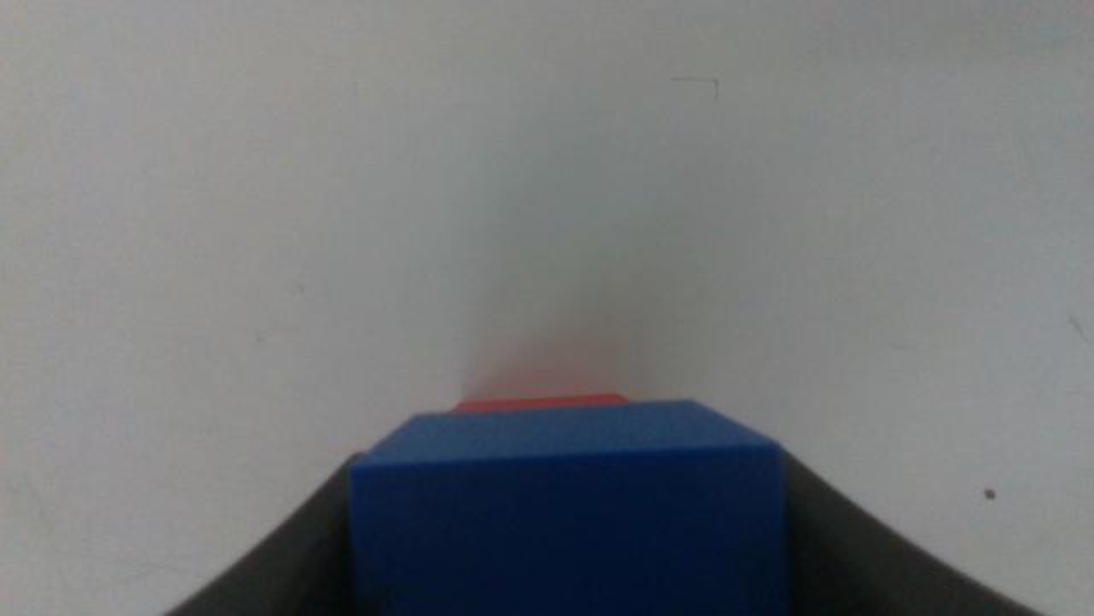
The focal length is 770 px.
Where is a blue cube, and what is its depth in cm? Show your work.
Position in the image: (552, 512)
Opposite edges: (351, 514), (784, 506)
Apparent size = √((784 - 351)² + (514 - 506)²) = 433 px
Physical size ≈ 5.3 cm
Depth = focal length × physical size / apparent size = 770 × 5.3 / 433 = 9.4 cm
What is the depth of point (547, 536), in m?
0.094
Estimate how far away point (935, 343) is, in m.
0.234
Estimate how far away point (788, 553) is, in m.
0.096
